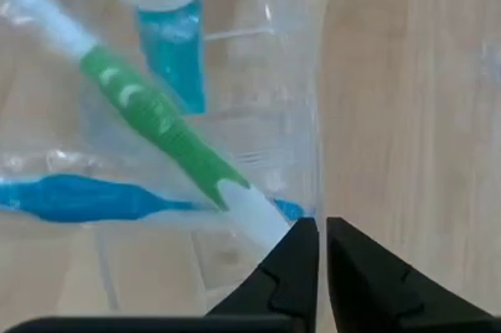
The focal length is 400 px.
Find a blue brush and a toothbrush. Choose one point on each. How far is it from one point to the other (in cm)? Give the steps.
Blue brush: pixel (63, 198), depth ≈ 17.9 cm
Toothbrush: pixel (135, 97), depth ≈ 19.1 cm
Gap in the image plane ≈ 5.5 cm
Depth gap = 19.1 - 17.9 = 1.2 cm
Distance = √(gap in the image plane² + depth gap²) = √(5.5² + 1.2²) = 5.6 cm
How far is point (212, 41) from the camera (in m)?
0.21
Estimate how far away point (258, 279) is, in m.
0.07
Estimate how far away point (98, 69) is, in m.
0.19
